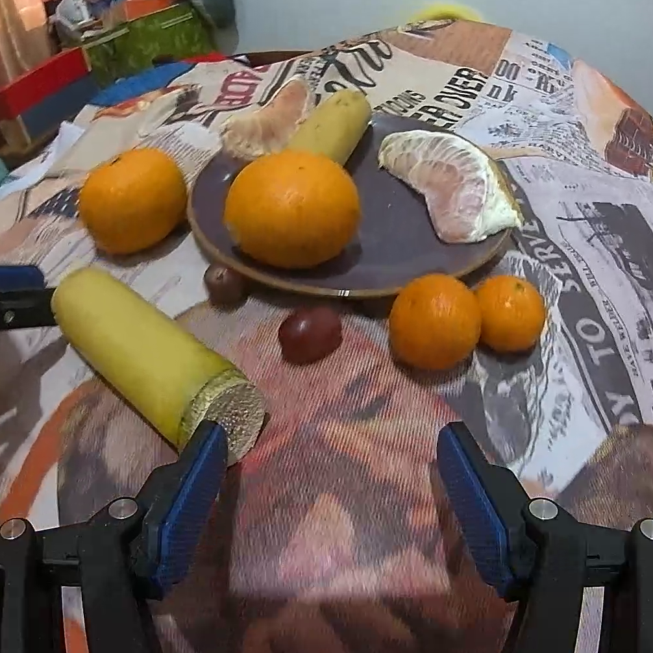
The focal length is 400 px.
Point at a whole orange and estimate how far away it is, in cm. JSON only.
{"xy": [132, 198], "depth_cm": 18.2}
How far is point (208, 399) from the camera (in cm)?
11.9
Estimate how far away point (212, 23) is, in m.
1.26
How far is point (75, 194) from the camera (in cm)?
24.6
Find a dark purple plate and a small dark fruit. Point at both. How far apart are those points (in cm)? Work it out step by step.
Dark purple plate: pixel (396, 245), depth ≈ 20.7 cm
Small dark fruit: pixel (309, 333), depth ≈ 15.6 cm
Gap in the image plane ≈ 6.3 cm
Depth gap = 20.7 - 15.6 = 5.1 cm
Straight-line distance = √(gap in the image plane² + depth gap²) = √(6.3² + 5.1²) = 8.1 cm
